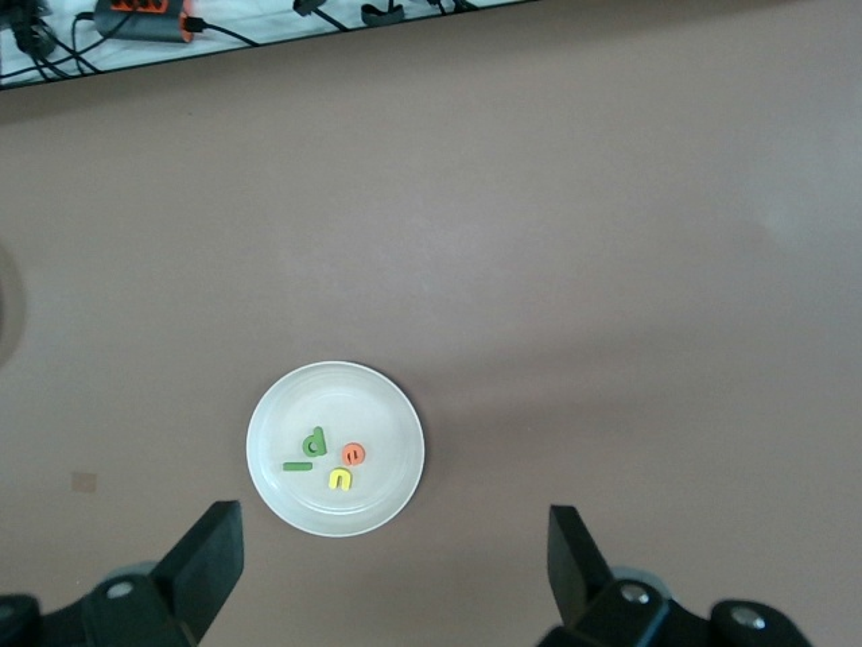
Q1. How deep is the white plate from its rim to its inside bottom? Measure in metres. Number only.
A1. 0.018

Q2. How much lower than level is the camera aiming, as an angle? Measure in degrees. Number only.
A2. 87

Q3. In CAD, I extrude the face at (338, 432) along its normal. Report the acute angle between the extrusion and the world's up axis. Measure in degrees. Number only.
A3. 1

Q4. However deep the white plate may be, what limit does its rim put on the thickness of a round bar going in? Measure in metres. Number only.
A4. 0.186

